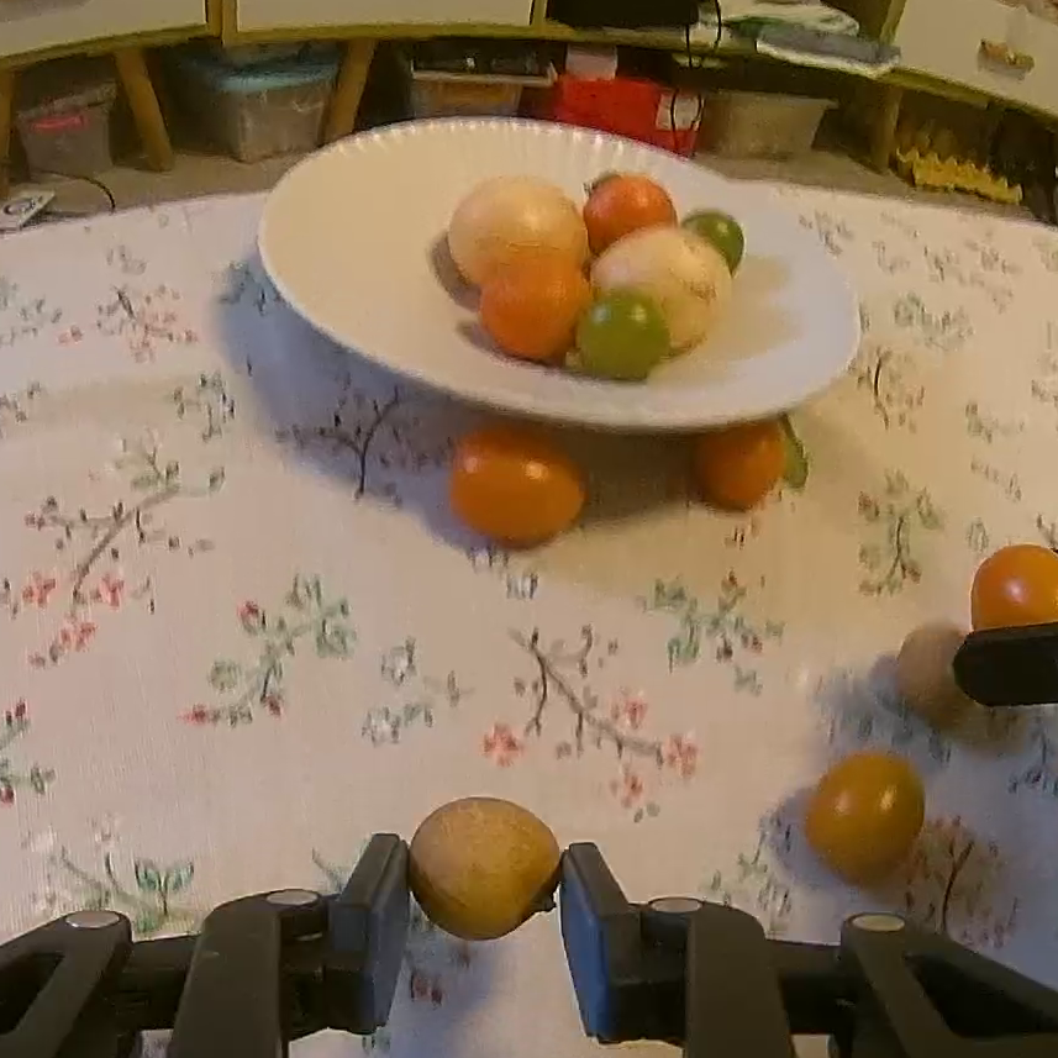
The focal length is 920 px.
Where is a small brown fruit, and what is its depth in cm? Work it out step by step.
Position in the image: (483, 864)
Edges: (485, 796), (485, 941)
Span in the image = 941 - 796 = 145 px
Physical span ≈ 2.4 cm
Depth = focal length * physical span / span in the image = 920 * 2.4 / 145 = 15.2 cm
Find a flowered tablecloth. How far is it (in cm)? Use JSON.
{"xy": [17, 498], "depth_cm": 24.6}
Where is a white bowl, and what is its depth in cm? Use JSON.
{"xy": [363, 300], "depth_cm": 28.3}
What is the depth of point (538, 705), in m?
0.228
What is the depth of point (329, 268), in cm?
28.2
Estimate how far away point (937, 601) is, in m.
0.263
